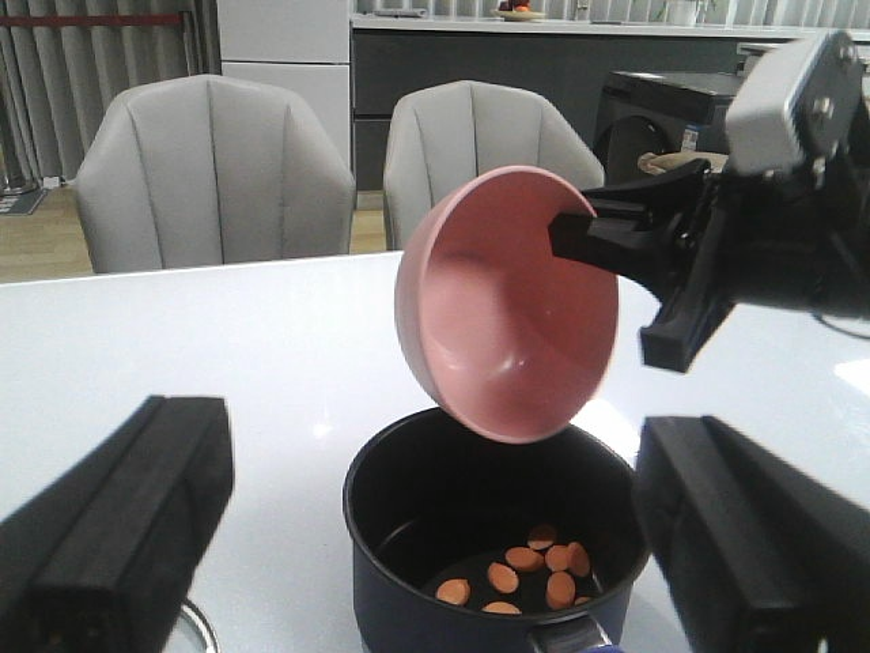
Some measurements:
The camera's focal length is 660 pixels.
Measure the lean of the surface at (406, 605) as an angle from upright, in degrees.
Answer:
7 deg
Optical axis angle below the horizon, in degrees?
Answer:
27 deg
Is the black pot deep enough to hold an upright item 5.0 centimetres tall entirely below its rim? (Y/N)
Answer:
Y
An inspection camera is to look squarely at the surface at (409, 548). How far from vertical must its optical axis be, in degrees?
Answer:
7 deg
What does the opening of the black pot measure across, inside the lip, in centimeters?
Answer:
15.8 centimetres
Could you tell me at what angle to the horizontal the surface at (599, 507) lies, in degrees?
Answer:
87 deg
